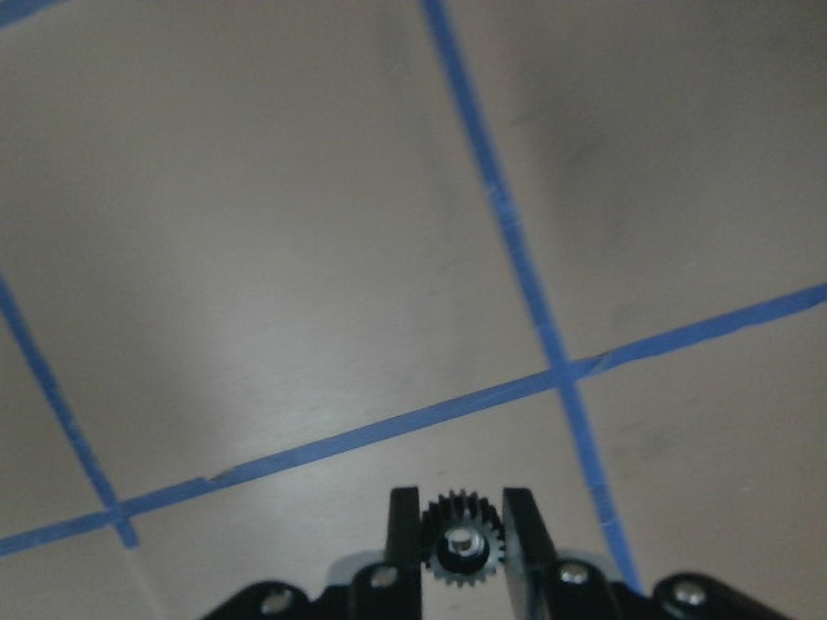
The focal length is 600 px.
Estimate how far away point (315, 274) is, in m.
0.28
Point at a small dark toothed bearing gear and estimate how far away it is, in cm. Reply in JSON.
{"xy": [463, 548], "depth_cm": 15.3}
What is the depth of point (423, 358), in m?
0.29
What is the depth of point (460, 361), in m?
0.29
